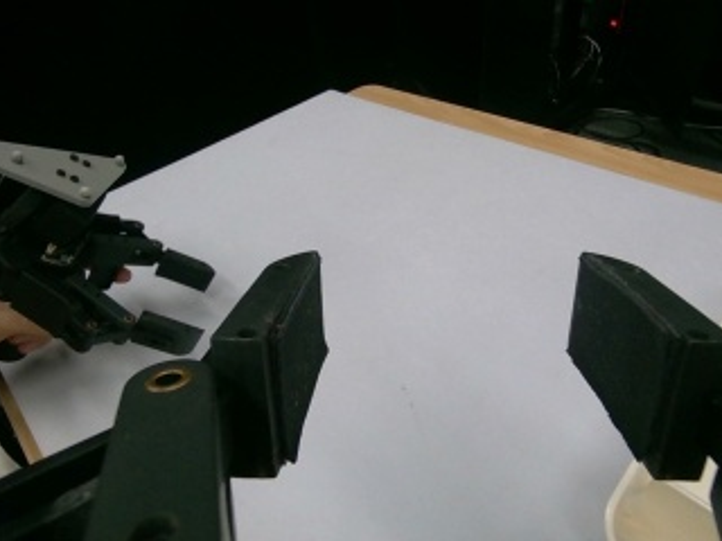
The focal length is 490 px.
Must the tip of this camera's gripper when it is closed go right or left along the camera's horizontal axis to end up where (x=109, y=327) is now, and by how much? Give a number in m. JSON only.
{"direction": "left", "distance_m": 0.171}

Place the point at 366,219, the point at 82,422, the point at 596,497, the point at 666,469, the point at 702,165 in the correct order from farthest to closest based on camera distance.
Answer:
the point at 702,165, the point at 366,219, the point at 82,422, the point at 596,497, the point at 666,469

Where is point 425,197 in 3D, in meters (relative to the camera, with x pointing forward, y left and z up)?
(0.478, -0.064, 0.072)

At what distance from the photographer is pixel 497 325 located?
1.120 feet

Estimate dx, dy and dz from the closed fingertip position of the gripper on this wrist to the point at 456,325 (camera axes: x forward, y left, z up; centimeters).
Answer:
(23.7, -5.0, -3.3)

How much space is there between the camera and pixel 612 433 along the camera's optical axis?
26.8 cm

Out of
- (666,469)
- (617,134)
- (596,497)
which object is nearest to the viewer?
(666,469)

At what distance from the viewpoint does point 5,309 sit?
321 mm

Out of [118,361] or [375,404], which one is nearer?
[375,404]

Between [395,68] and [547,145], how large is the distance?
46.40 inches

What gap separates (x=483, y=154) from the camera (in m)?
0.52

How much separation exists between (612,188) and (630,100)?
1.70 metres

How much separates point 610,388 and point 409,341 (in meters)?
0.26

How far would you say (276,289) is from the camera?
0.09 metres

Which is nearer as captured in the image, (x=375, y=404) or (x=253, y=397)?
(x=253, y=397)

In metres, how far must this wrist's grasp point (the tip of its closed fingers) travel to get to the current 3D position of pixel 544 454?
0.20

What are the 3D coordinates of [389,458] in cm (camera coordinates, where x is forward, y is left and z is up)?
(28.4, -1.7, -10.9)

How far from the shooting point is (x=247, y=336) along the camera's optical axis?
72mm

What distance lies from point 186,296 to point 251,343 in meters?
0.38

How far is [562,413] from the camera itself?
28.4cm

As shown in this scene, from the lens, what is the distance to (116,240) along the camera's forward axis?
35.6cm

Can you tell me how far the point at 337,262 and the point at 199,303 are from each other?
118mm

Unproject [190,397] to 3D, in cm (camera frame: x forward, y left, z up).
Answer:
(6.6, 2.2, -1.7)

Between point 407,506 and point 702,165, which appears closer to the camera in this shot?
point 407,506

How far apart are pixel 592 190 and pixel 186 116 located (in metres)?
1.02

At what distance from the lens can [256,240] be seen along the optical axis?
47.2cm

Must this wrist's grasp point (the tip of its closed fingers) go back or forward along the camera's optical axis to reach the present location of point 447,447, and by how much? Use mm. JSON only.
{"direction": "forward", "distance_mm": 171}
